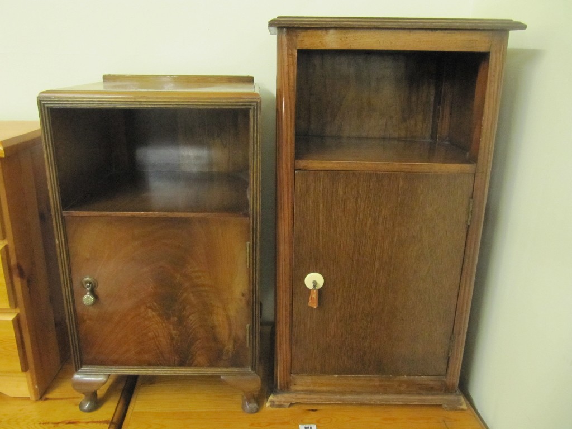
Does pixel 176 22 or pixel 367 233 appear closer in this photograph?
pixel 367 233

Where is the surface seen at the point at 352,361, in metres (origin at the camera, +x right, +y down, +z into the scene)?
(0.16, 0.34, 1.01)

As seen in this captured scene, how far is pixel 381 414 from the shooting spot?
1.03 metres

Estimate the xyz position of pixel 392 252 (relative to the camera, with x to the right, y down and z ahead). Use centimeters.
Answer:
(23, 8, 93)

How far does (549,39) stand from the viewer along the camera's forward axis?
0.83 m

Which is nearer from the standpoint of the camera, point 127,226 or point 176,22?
point 127,226

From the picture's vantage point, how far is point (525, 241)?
894mm

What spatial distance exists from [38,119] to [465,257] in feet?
3.94

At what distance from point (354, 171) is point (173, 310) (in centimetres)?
49

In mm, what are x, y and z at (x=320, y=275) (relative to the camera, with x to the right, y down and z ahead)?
(76, 131, 942)

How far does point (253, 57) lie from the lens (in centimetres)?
117

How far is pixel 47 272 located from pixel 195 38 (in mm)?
715

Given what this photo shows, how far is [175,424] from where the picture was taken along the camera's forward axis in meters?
1.00

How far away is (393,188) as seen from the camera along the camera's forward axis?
34.9 inches

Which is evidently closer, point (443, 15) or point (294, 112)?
point (294, 112)

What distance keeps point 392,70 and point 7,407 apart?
1.26 meters

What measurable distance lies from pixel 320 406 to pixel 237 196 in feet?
1.79

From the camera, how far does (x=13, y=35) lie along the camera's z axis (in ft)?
3.82

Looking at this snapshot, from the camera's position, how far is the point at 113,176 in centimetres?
115

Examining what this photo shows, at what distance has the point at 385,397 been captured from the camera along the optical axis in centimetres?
103

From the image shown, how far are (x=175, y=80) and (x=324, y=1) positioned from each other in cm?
44
